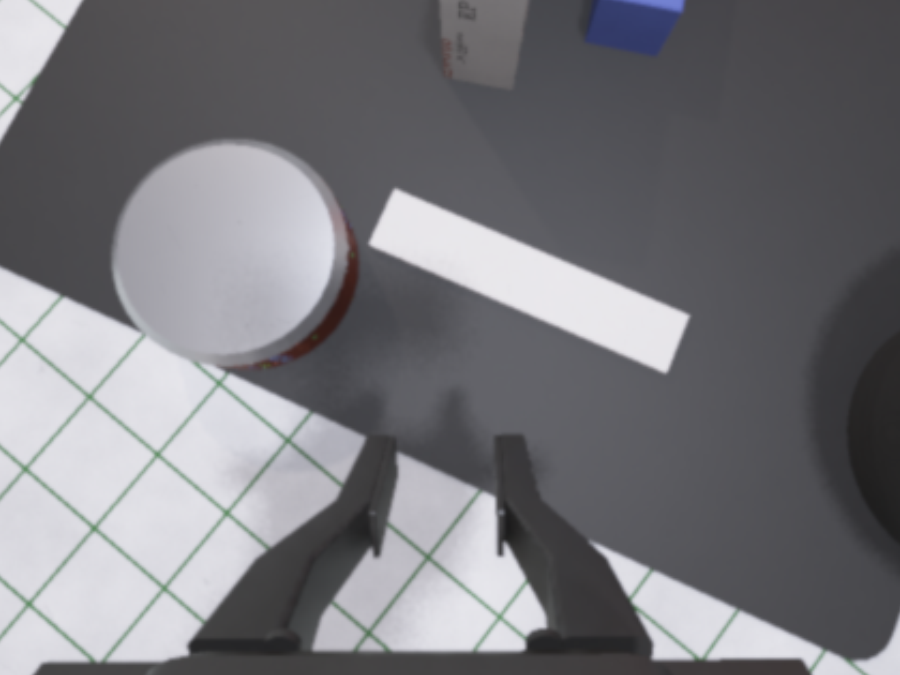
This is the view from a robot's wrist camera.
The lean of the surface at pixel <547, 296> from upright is 90°.
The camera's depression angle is 84°.
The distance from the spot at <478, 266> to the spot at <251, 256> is 3.5 inches.
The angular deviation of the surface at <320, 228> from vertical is 88°.
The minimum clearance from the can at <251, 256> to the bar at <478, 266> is 0.2 inches.
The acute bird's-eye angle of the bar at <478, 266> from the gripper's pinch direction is 24°.
